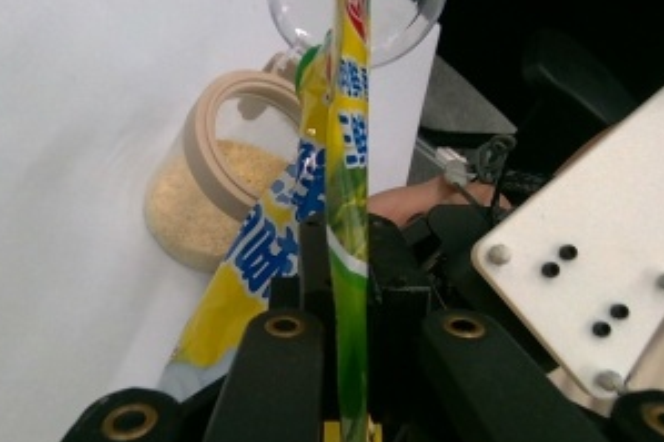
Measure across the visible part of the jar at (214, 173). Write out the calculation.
Real span ≈ 11.2 cm
Edges: (163, 245), (282, 79)
Span in the image = √((282 − 163)² + (245 − 79)²) = 204 px
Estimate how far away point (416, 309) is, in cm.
7.9
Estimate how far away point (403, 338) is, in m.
0.081
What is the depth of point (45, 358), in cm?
23.5
